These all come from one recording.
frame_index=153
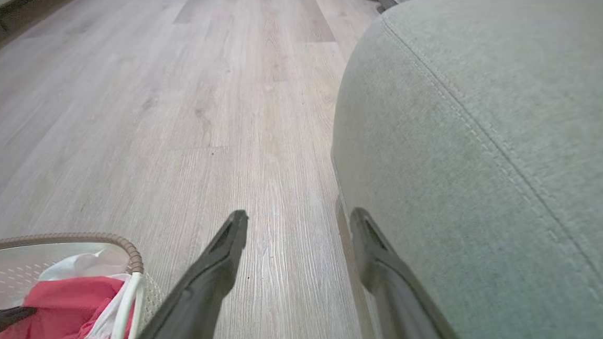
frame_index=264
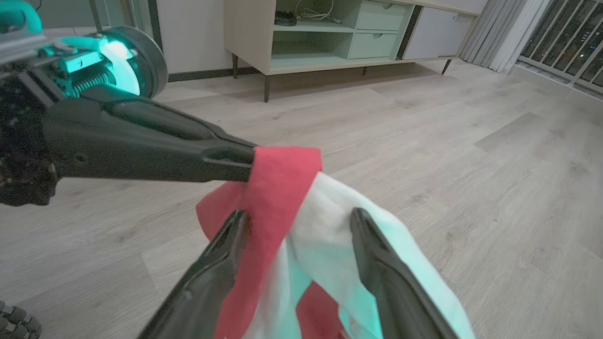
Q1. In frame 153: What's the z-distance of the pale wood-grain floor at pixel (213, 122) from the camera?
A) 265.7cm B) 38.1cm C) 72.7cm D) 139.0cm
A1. C

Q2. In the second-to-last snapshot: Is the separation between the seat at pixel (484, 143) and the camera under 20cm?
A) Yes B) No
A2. A

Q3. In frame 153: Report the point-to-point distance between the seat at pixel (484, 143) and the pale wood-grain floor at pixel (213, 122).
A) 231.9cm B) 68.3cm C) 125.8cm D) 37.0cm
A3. B

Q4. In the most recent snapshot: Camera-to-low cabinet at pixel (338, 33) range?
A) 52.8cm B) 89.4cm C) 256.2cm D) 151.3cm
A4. D

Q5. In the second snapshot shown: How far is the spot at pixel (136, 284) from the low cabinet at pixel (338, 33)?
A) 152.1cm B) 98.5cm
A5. A

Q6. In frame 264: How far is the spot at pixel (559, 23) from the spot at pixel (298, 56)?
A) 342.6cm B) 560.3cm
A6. A

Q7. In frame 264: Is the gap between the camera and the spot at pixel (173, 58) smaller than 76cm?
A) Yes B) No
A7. B

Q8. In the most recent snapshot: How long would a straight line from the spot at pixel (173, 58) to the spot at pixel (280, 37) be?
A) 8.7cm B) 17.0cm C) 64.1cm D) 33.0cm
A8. C

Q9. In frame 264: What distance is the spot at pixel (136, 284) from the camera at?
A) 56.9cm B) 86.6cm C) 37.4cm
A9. A

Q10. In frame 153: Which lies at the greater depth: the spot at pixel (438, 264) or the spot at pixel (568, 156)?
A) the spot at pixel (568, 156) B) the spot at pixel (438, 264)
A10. B

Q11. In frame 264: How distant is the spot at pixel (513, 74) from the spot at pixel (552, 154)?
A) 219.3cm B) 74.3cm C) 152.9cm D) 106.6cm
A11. A

